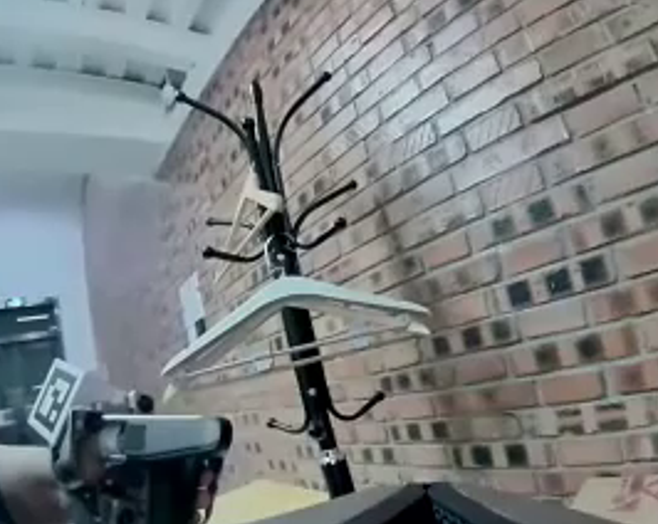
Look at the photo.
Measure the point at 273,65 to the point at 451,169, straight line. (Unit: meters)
Looks like 0.83 m.

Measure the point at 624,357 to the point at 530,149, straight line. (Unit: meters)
Looks like 0.38 m.

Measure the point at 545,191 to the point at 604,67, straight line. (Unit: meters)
Looks like 0.23 m.

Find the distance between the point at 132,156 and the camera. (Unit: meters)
2.14 m or so.

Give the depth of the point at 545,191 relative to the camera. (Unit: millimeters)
Approximately 539 mm.

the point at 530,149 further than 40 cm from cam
yes

